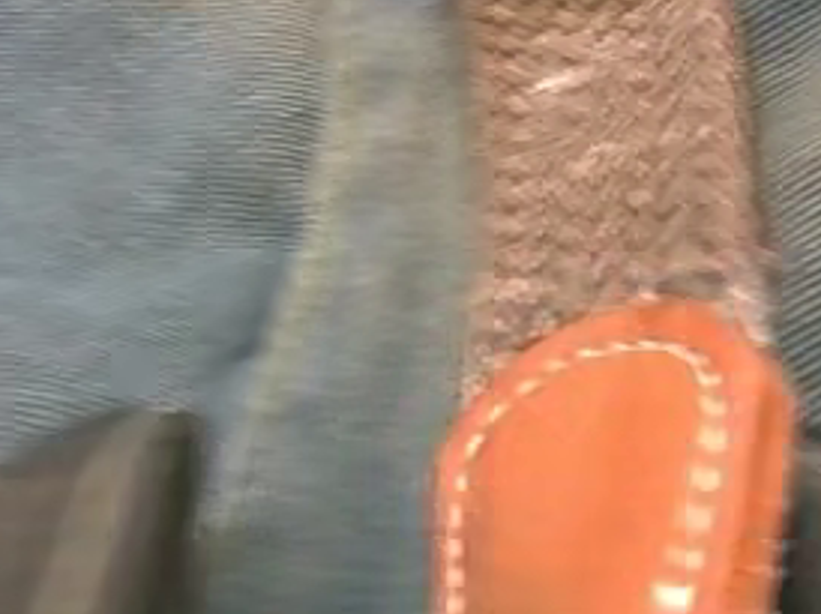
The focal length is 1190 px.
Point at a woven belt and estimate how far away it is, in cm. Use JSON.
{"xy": [609, 513], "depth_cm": 8.5}
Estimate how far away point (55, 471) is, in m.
0.077
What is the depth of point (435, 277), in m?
0.106
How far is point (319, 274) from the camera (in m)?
0.109
